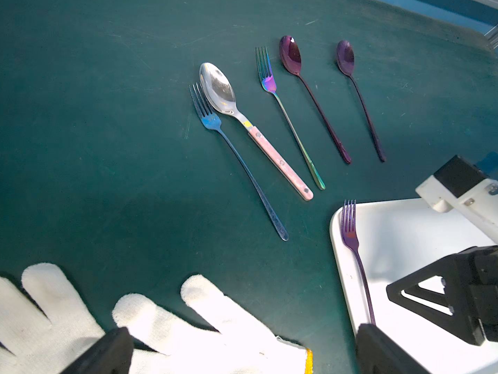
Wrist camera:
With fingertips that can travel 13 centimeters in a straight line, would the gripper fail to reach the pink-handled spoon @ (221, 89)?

Yes

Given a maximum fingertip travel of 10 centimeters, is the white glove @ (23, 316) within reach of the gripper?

No

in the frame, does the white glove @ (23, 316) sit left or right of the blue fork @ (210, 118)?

Left

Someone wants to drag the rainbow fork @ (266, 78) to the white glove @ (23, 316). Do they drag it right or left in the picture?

Left

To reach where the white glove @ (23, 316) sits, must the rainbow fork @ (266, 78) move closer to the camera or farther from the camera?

Closer

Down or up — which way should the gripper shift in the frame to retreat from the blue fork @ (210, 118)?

Down

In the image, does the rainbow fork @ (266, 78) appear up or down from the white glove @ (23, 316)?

Up

